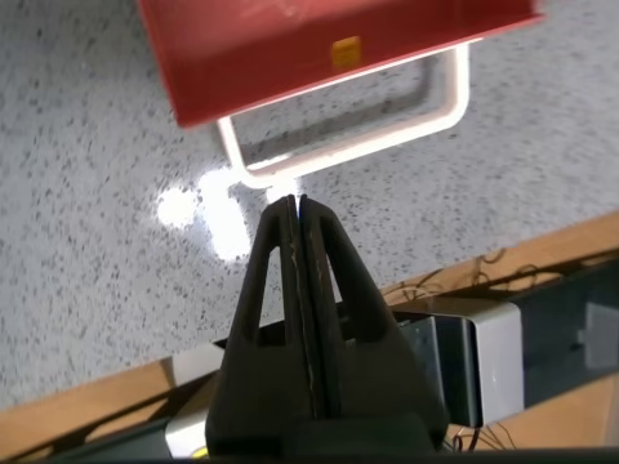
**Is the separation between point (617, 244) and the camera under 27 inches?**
Yes

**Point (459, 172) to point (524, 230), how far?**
Around 3.6 inches

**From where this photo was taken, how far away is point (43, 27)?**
Around 7.9 inches

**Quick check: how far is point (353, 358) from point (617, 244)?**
Around 21.1 inches

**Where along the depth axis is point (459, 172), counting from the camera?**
Around 12.7 inches

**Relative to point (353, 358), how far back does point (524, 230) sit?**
Around 11.5 inches

